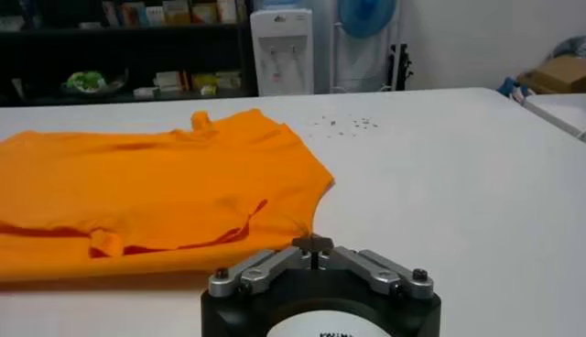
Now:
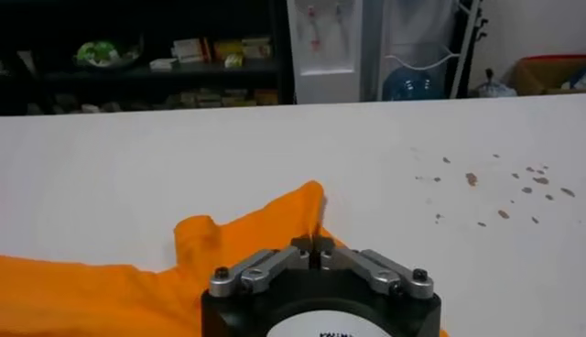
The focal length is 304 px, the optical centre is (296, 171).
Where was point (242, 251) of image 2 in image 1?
[206, 147]
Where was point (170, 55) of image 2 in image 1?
[153, 84]
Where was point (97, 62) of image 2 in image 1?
[85, 89]
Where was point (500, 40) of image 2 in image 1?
[426, 78]
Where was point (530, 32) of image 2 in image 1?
[447, 72]
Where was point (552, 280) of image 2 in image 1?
[349, 151]
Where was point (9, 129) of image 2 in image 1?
[49, 112]
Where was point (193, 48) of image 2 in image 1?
[173, 78]
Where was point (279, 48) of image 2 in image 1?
[248, 80]
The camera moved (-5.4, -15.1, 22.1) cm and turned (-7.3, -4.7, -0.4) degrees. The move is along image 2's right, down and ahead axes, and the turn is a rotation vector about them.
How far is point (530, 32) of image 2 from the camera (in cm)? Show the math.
Match in image 1: (447, 72)
Lens distortion: small
Without the rotation = (447, 72) rotated by (7.3, 4.7, 0.4) degrees = (490, 22)
Disparity in x = 490 − 530 = -40 px
Pixels from centre = 490 − 296 = 194 px
Depth = (focal length × move right − pixels from centre × move ahead) ÷ disparity = (304 × (-5.4) − 194 × 22.1) ÷ (-40) = (-1641.6 − 4287.4) ÷ (-40) = -5929 ÷ (-40) = 148.2 cm
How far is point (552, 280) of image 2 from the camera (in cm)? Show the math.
Match in image 1: (349, 151)
Lens distortion: small
Without the rotation = (349, 151) rotated by (7.3, 4.7, 0.4) degrees = (377, 111)
Disparity in x = 377 − 552 = -175 px
Pixels from centre = 377 − 296 = 81 px
Depth = (focal length × move right − pixels from centre × move ahead) ÷ disparity = (304 × (-5.4) − 81 × 22.1) ÷ (-175) = (-1641.6 − 1790.1) ÷ (-175) = -3431.7 ÷ (-175) = 19.6 cm
